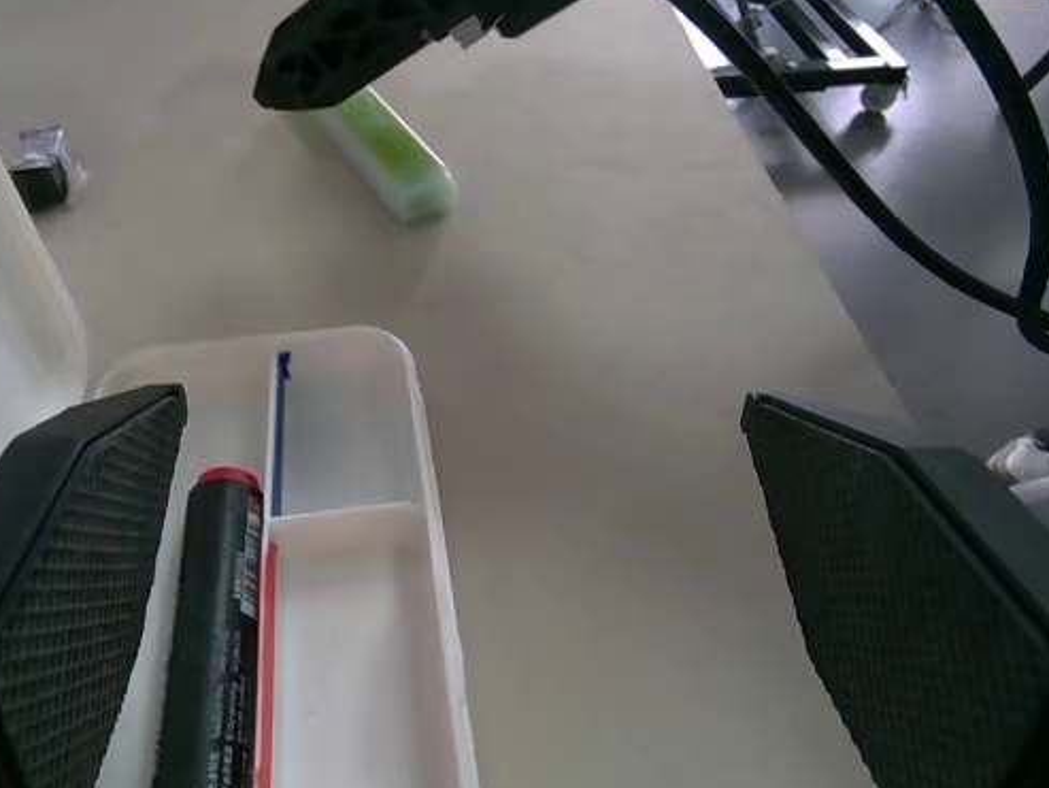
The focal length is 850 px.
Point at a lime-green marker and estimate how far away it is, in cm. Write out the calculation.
Pixel: (407, 177)
Edges: (363, 175), (415, 134)
Apparent size = √((415 − 363)² + (175 − 134)²) = 66 px
Actual size ≈ 2.2 cm
Distance = focal length × actual size / apparent size = 850 × 2.2 / 66 = 28.3 cm
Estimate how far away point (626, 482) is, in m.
0.191
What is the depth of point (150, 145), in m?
0.310
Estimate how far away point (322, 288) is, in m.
0.246
